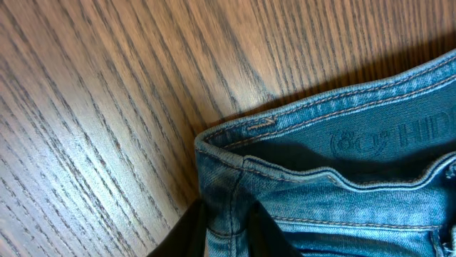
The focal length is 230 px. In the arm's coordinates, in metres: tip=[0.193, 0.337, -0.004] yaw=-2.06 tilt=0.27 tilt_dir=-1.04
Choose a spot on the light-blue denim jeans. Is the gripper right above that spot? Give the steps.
Light-blue denim jeans: pixel (340, 158)
Where the gripper would land: (226, 211)
Offset right in the picture: about 0.049 m
Offset up in the picture: about 0.020 m
Picture right, in the arm's axes = (cos(yaw), sin(yaw)) = (cos(-2.06), sin(-2.06)) = (-0.470, -0.883)
Picture up, in the arm's axes = (-sin(yaw), cos(yaw)) = (0.883, -0.470)
Move = offset right * picture right + offset up * picture up = 0.049 * (-0.470, -0.883) + 0.020 * (0.883, -0.470) = (-0.005, -0.053) m
Goal = tip + move = (0.193, 0.337) + (-0.005, -0.053) = (0.188, 0.284) m
Length of the move = sqrt((-0.005)^2 + (-0.053)^2) = 0.053 m
Lined up (within 0.02 m)? 0.053 >= 0.02, so no
